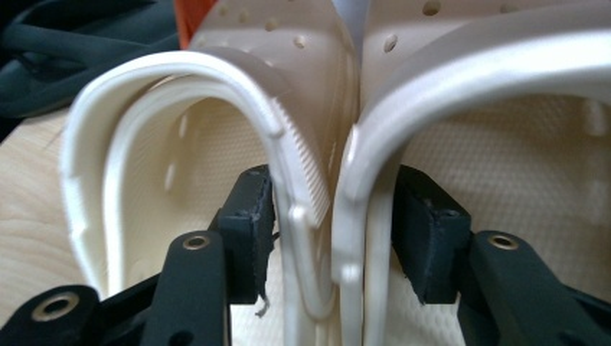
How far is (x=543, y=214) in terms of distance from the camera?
0.111 m

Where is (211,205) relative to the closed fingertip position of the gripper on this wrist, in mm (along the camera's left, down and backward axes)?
(58, 11, -53)

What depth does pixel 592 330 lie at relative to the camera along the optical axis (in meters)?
0.048

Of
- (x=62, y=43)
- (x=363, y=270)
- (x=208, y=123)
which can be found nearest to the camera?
(x=363, y=270)

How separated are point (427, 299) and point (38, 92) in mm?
412

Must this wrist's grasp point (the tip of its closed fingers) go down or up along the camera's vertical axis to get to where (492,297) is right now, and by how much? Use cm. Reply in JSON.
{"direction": "down", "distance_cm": 1.7}

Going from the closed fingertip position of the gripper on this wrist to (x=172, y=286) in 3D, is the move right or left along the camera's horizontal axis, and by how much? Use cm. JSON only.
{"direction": "left", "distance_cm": 3.3}

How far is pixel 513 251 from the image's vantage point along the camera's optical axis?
0.215 ft

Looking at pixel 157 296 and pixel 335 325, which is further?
pixel 335 325

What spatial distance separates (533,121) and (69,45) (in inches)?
14.73

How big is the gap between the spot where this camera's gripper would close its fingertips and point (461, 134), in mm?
65

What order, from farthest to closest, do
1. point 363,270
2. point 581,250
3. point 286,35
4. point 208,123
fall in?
point 208,123 > point 286,35 > point 581,250 > point 363,270

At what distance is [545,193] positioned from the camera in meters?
0.112

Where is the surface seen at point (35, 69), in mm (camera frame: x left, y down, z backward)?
(297, -113, -343)

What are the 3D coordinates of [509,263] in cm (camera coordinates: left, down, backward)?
(-4.1, 1.8, -6.2)

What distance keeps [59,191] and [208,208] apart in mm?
179

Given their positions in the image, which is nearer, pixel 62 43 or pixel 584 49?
pixel 584 49

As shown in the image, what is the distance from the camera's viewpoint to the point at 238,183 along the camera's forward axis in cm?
8.8

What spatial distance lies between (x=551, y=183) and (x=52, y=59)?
43.9cm

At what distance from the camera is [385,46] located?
0.381 ft

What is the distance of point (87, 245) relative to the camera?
0.104m

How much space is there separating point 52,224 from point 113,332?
0.241 m

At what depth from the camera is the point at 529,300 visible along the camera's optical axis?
0.053m

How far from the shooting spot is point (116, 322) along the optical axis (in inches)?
2.38

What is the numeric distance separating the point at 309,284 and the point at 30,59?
42.9cm

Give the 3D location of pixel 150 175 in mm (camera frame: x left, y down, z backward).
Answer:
(64, 1, -129)

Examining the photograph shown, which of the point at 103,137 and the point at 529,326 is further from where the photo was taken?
the point at 103,137
